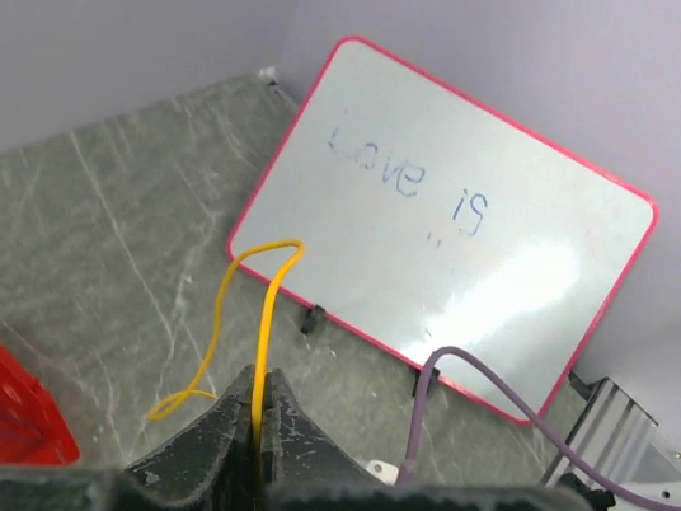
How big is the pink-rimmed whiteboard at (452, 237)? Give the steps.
Actual span ≈ 41.5 cm
Endpoints: (282, 143), (599, 319)
Apparent span = √((599 − 282)² + (319 − 143)²) = 363 px
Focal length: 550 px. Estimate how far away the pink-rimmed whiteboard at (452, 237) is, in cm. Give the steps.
Distance from the camera = focal length × actual span / apparent span = 550 × 41.5 / 363 = 62.9 cm
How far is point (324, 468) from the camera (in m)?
0.078
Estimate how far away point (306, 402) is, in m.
0.604
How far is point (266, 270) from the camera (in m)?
0.645
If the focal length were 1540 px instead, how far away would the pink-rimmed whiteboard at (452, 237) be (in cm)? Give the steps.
Distance from the camera = focal length × actual span / apparent span = 1540 × 41.5 / 363 = 176.1 cm
